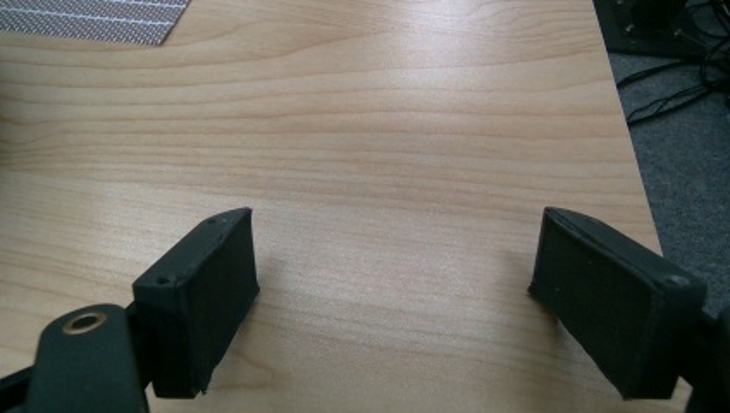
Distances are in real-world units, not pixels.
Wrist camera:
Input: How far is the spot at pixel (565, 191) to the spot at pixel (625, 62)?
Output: 1232 millimetres
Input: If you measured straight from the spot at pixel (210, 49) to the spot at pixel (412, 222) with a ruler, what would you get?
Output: 110 millimetres
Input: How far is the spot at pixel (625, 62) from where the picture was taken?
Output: 1058 millimetres
